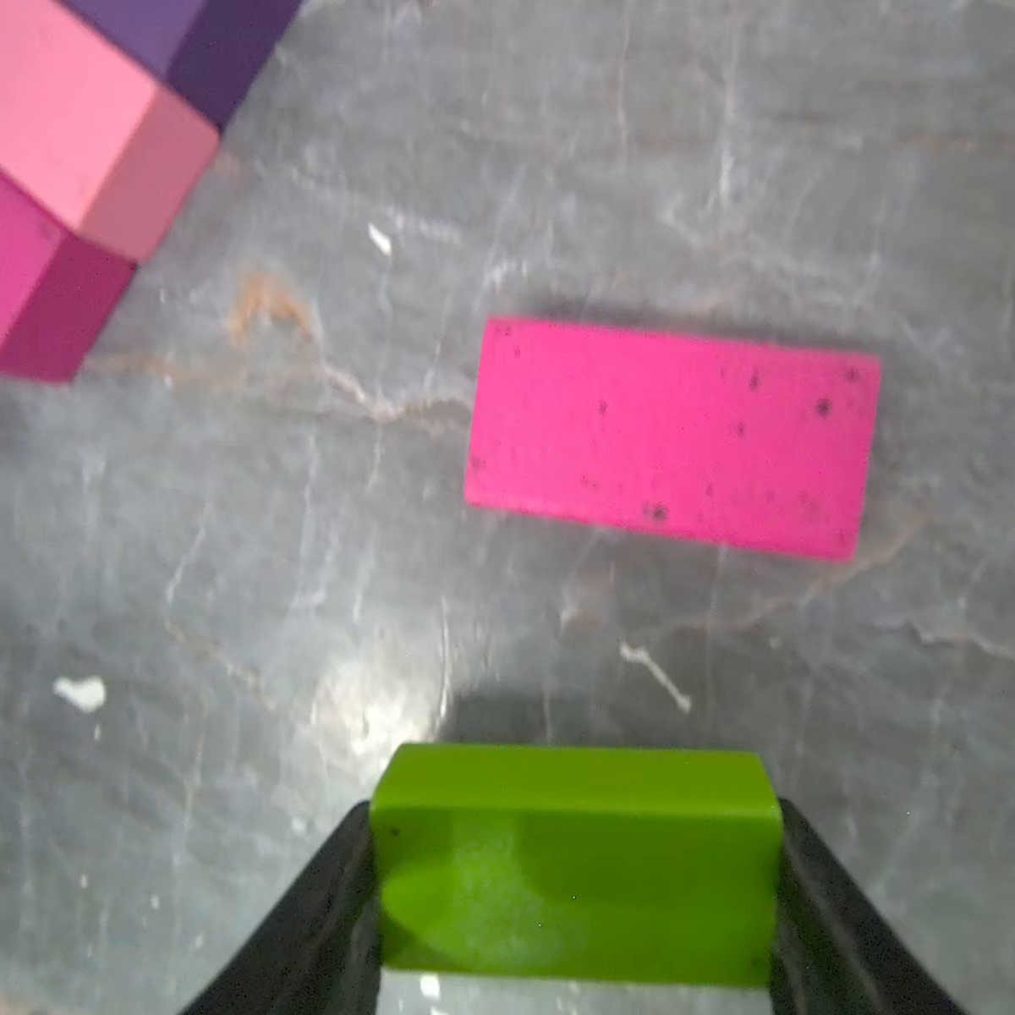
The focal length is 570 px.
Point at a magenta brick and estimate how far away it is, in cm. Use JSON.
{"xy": [674, 438], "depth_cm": 8.7}
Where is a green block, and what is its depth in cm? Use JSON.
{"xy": [577, 861], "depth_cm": 8.4}
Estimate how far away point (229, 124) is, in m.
0.112
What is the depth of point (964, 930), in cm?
9.5
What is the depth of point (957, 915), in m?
0.095
